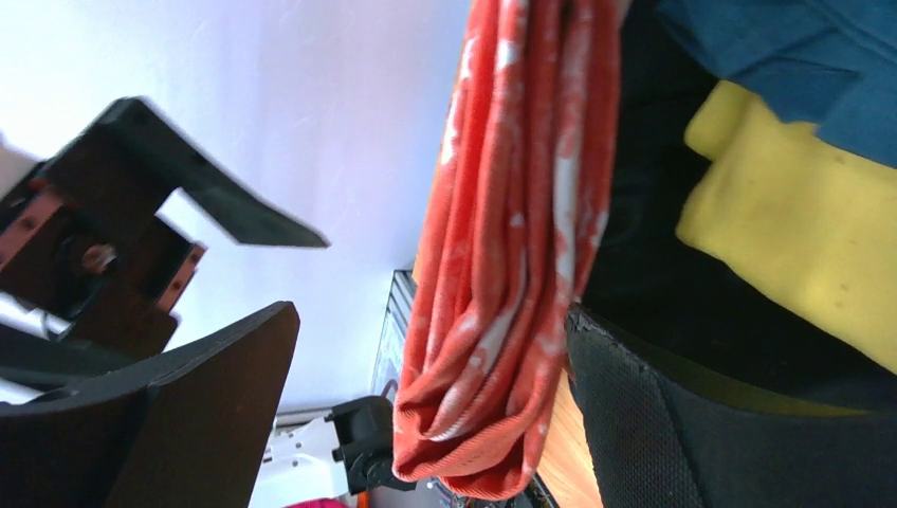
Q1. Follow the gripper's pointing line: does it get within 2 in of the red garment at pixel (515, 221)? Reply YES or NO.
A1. YES

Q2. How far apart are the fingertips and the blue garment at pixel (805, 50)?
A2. About 16.2 cm

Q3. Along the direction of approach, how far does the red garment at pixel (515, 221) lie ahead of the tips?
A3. About 3.0 cm

